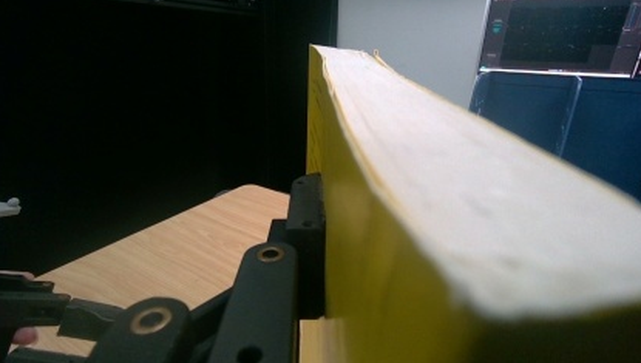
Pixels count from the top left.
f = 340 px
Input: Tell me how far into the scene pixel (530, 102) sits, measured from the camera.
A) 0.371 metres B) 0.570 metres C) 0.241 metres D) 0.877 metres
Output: A
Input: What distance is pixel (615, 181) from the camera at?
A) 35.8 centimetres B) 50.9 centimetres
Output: A
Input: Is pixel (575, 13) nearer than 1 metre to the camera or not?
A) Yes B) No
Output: B
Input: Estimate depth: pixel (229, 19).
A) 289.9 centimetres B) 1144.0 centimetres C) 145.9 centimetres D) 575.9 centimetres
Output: C
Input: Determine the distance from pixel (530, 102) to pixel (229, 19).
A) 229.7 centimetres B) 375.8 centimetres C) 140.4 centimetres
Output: C
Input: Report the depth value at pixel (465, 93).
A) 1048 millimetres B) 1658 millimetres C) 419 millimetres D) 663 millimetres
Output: B
